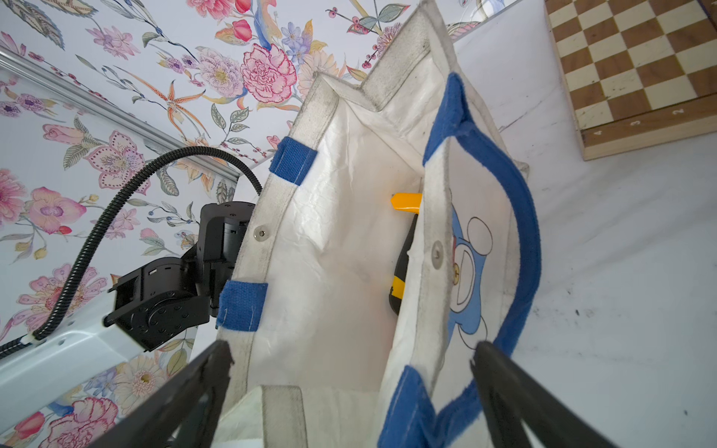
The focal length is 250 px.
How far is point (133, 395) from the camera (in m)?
0.651
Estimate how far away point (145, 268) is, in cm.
27.7
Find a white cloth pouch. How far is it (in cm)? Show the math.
Position in the image: (295, 307)
Edges: (250, 221), (538, 228)
Apparent size = √((538 - 250)² + (228 - 221)²) = 288 px
Physical size ≈ 26.4 cm
Depth = focal length · physical size / apparent size = 250 · 26.4 / 288 = 22.9 cm
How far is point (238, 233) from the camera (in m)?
0.278
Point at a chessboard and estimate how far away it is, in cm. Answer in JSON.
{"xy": [636, 50], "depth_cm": 25.8}
